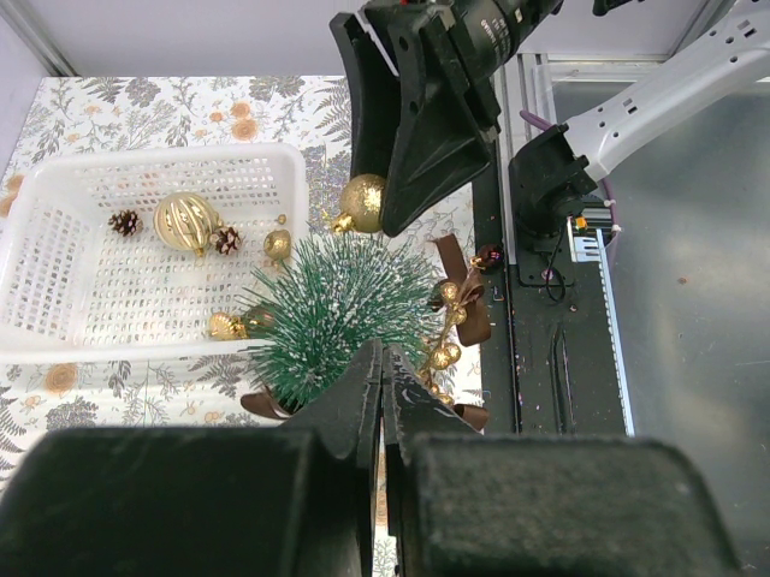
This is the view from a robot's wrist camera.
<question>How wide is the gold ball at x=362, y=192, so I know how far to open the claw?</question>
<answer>2.7 centimeters</answer>
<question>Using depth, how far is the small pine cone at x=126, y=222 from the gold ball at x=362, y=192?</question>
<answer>47.8 centimeters</answer>
